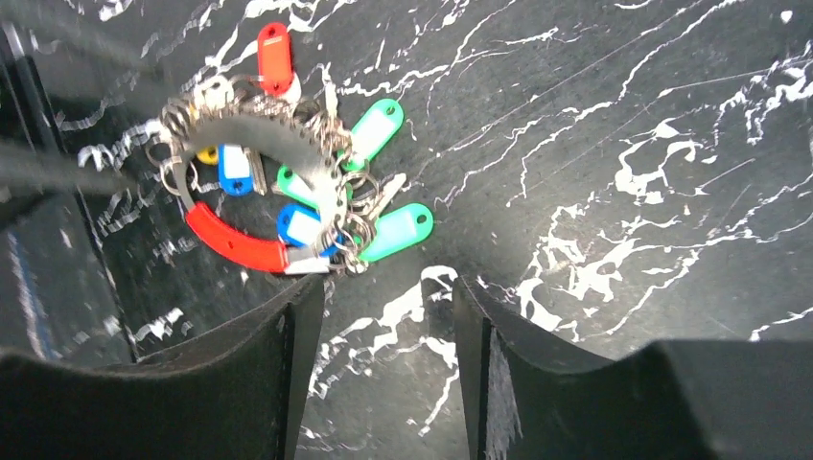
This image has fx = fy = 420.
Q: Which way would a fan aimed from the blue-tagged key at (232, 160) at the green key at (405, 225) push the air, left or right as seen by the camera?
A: right
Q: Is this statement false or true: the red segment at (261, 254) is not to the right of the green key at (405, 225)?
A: true
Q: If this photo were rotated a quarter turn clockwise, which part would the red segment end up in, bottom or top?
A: top
